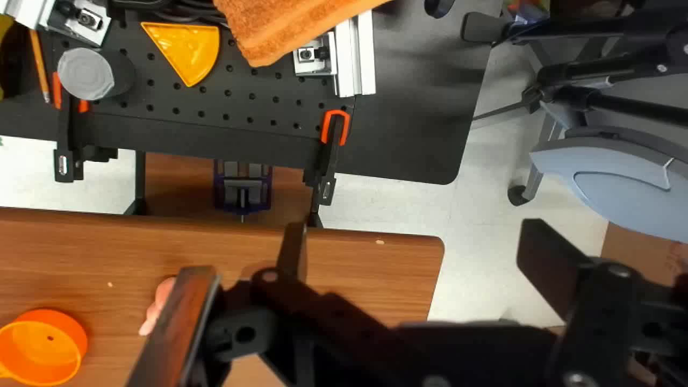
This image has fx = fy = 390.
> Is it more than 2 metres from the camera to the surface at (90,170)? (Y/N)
N
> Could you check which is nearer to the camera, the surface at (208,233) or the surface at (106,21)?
the surface at (106,21)
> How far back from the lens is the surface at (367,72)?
0.411 metres
